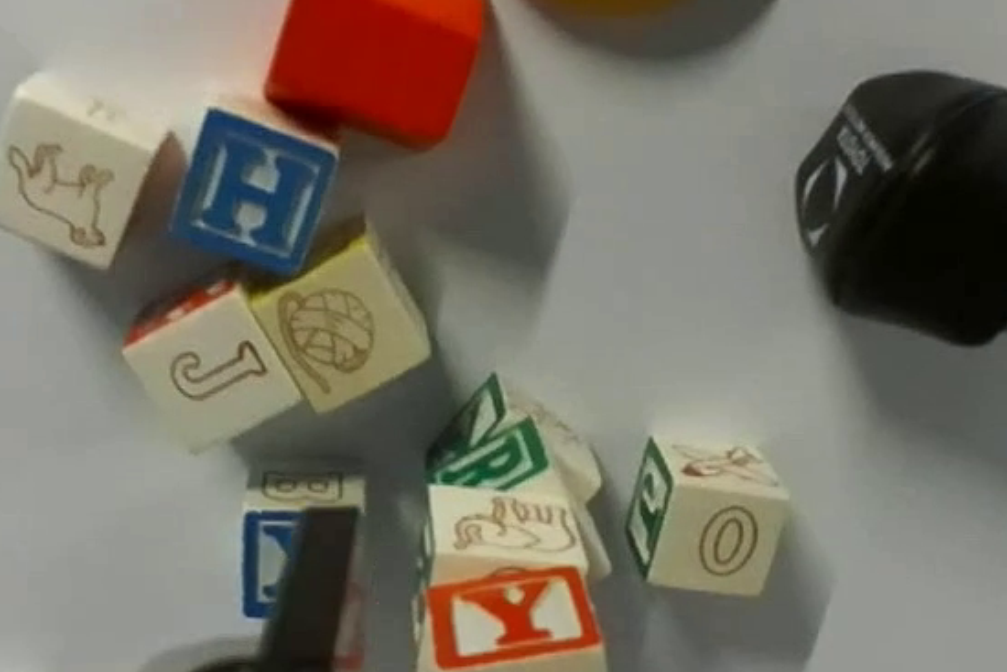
**Question:** How wide must the gripper open to fit around the blue-marked block seen at (259, 176)? A rough figure will do.
**Answer:** 1 inch

**Question:** Tell me how far into the scene the blue-marked block seen at (259, 176) sits, measured from the camera. A rough figure will do.
**Answer:** 11 inches

